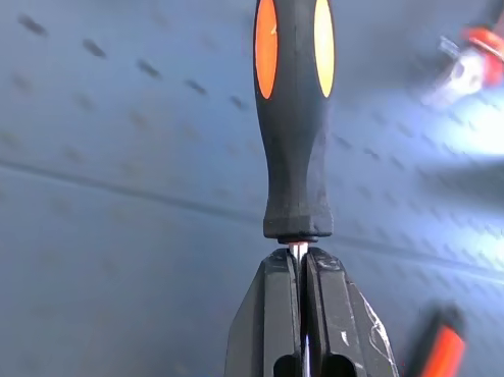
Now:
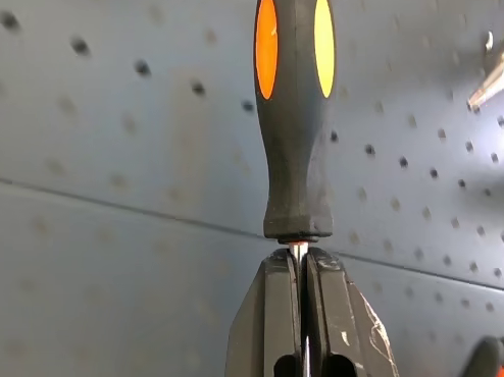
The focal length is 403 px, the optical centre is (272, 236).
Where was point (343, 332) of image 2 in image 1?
on the gripper
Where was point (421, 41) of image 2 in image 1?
[389, 45]
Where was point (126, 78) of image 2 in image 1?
[131, 75]
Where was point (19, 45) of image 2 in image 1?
[39, 45]
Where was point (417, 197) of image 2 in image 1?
[382, 183]
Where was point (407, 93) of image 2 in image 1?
[376, 91]
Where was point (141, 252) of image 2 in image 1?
[143, 227]
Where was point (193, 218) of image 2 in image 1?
[188, 199]
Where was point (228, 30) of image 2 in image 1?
[220, 33]
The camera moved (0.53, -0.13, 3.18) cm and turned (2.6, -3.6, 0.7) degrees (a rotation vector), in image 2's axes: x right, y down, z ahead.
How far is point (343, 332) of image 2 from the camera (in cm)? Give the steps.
Same point in image 1: it moves with the camera, so can't triangulate
Estimated depth ≈ 9.1 cm
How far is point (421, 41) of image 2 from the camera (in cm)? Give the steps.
Same point in image 1: (389, 45)
Lens distortion: small
Without the rotation = (389, 45) rotated by (-2.6, 3.6, -0.7) degrees = (412, 62)
Disparity in y = 62 − 41 = 21 px
Pixels from centre = 62 − 236 = -174 px
Depth = (focal length × move down − pixels from centre × move ahead) / disparity = (403 × (-0.13) − (-174) × 3.18) / 21 = (-52.39 − (-553.32)) / 21 = 500.93 / 21 = 23.9 cm
